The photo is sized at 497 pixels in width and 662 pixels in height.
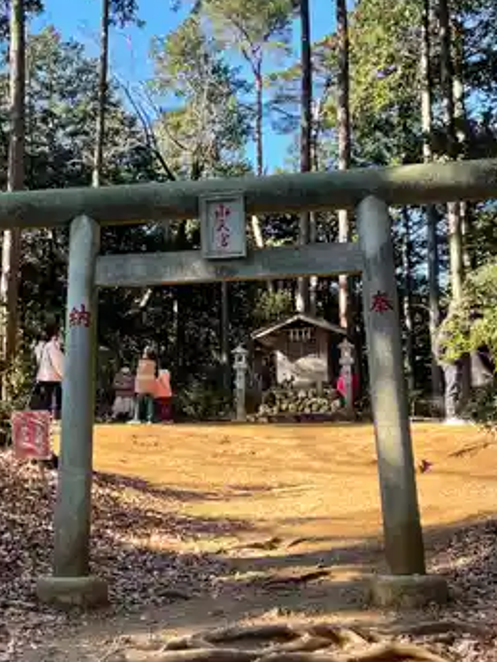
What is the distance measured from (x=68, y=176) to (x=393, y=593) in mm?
27377

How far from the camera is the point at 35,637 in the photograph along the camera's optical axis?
592 cm

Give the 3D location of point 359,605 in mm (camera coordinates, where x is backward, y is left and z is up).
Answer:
(-6479, -780, -1938)

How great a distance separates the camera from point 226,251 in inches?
286

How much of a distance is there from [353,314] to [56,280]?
10.3 meters

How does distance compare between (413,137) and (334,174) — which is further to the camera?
(413,137)

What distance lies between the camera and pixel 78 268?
24.4ft

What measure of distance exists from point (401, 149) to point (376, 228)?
1852 cm

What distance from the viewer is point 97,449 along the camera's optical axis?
14.5 m

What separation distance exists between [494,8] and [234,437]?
10.5m

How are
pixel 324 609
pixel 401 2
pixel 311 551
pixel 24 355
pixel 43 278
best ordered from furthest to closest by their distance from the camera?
pixel 43 278 → pixel 401 2 → pixel 24 355 → pixel 311 551 → pixel 324 609

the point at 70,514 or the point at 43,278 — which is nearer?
the point at 70,514

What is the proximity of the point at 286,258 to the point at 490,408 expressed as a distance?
7.35 ft

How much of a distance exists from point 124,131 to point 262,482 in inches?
890

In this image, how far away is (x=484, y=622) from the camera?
19.1 feet

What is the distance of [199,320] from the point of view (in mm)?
34483

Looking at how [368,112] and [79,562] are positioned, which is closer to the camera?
[79,562]

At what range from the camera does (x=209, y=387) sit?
28.3 metres

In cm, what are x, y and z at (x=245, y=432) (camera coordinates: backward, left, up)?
(-1708, 6, -188)

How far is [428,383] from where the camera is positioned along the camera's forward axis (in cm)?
3483

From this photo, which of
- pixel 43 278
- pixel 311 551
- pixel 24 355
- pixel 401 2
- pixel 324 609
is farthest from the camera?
pixel 43 278

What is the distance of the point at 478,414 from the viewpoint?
8.16 meters

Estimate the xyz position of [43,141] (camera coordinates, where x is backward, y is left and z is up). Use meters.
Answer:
(-32.47, 7.12, 6.53)
